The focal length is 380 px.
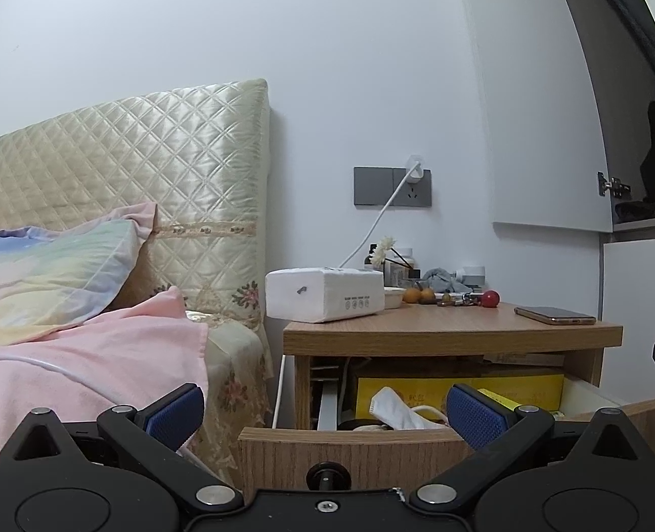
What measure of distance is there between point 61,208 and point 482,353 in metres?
0.833

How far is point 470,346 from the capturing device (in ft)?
1.129

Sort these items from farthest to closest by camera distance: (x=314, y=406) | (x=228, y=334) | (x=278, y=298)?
(x=228, y=334) > (x=278, y=298) > (x=314, y=406)

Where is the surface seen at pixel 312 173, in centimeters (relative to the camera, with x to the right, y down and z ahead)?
(-3.2, -20.1, 80.0)

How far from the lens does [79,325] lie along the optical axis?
1.259 feet

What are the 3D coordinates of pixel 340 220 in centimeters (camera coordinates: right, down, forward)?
(2.8, -9.7, 79.7)

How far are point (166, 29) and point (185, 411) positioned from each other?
105.5 centimetres

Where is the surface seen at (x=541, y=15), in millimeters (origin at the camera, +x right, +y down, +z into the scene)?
(586, -711, 748)

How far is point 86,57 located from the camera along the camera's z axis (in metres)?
0.809

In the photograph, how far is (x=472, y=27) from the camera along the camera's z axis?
771mm

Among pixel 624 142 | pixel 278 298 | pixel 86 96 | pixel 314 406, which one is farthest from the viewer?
pixel 86 96

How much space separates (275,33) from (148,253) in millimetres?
609

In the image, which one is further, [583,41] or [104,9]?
[104,9]

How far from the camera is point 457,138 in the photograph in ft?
2.593

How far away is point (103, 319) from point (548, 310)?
1.845ft

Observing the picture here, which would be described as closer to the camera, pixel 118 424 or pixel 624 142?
pixel 118 424

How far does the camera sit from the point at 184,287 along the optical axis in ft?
2.172

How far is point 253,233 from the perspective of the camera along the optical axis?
2.265ft

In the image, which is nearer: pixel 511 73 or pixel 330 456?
pixel 330 456

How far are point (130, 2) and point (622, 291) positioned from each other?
1.533 m

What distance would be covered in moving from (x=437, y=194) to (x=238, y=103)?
1.515ft

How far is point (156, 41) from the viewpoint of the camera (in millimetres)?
807

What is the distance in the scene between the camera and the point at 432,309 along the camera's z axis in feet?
1.892
